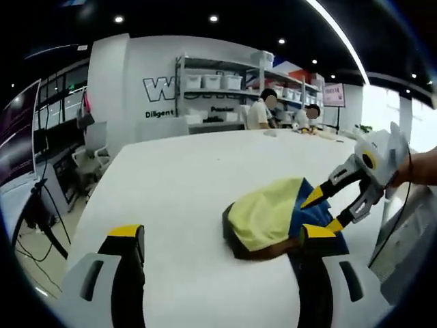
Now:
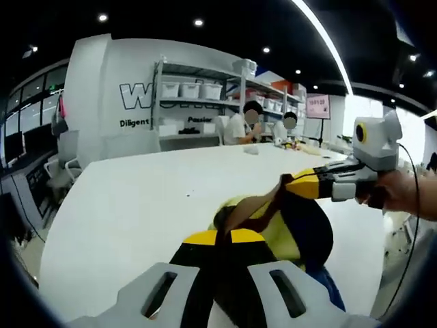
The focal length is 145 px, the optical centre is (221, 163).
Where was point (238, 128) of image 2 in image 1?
[261, 114]
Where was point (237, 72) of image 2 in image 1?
[256, 63]
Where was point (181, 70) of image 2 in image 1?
[202, 64]
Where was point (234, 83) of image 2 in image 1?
[253, 74]
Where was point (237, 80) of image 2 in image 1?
[256, 71]
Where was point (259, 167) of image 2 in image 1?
[276, 144]
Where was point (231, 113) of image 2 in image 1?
[251, 102]
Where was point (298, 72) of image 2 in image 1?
[314, 61]
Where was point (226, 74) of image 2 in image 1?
[245, 65]
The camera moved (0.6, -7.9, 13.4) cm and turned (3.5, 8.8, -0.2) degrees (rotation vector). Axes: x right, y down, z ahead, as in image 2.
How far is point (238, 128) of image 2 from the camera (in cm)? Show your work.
In image 1: (261, 114)
Lens distortion: small
With the camera's turn undone = (261, 114) rotated by (-3.5, -8.8, 0.2) degrees = (237, 125)
Shift in y = 125 - 128 = -3 px, too small to triangulate
Estimated depth ≈ 168.8 cm
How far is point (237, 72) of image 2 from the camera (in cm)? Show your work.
In image 1: (256, 63)
Lens distortion: too large to triangulate
Estimated depth ≈ 258.9 cm
